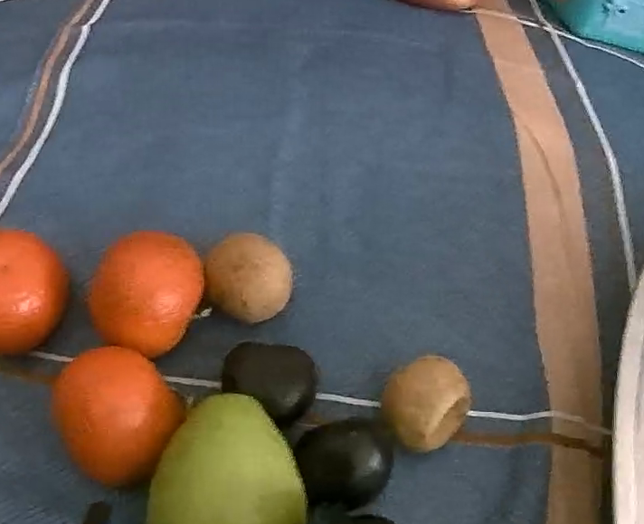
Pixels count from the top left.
Operator: If I'm looking through this camera, how far away is the green pear at (228, 506)? Report lengths in inches. Answer in JSON.
Robot: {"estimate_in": 4.2}
Operator: Give me the direct distance from the green pear at (228, 506) to the spot at (426, 300). Report lengths in inches. Answer in JSON.
Robot: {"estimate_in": 3.6}
Operator: please estimate depth for the spot at (511, 507)
Report lengths in inches. Answer in JSON.
Robot: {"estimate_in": 5.5}
Operator: Where along the depth axis is the spot at (42, 317), counting from the camera? Report lengths in inches. Answer in JSON.
Robot: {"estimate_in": 5.5}
Operator: Give the depth of the spot at (299, 194) relative to the camera. Report lengths in inches. Answer in JSON.
Robot: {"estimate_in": 7.4}
Operator: If I'm looking through this camera, how far away is the spot at (353, 301)? Report lengths in inches. Answer in JSON.
Robot: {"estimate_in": 6.6}
